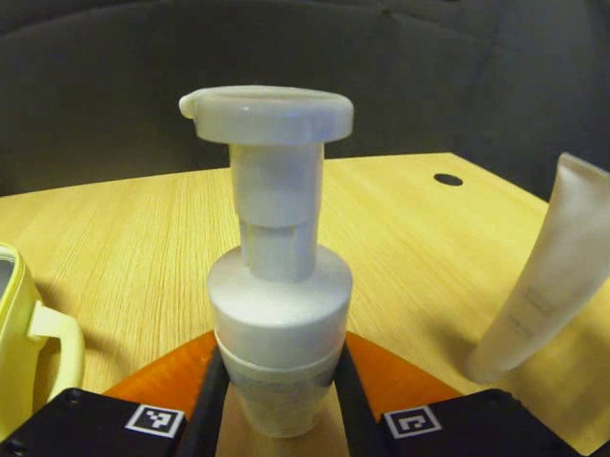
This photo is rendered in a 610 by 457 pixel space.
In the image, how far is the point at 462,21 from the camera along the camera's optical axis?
43.0 centimetres

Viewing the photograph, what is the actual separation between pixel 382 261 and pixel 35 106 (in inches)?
22.46

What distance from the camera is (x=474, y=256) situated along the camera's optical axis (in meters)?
0.327

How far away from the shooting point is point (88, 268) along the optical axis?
28.2cm

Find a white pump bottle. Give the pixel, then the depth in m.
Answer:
(279,278), 0.092 m

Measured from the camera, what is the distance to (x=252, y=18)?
1.141ft

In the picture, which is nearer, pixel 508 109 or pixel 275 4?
pixel 275 4

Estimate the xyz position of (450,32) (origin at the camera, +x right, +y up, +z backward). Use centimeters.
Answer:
(30.2, 42.9, -44.4)

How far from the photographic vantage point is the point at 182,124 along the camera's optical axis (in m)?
0.442

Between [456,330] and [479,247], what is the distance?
6.12 inches

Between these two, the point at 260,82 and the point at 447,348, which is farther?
the point at 260,82

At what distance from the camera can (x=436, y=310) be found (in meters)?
0.258

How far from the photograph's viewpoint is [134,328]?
225mm

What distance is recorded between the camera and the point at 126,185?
47.0cm

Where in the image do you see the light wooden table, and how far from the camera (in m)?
(128, 239), 0.335 m

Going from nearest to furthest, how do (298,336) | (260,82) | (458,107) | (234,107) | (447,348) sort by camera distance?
(234,107), (298,336), (447,348), (260,82), (458,107)

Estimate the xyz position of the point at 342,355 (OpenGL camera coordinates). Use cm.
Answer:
(1.7, -6.3, -12.6)

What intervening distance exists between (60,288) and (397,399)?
332 mm

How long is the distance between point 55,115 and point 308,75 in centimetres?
42.9

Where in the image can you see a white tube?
(565, 269)
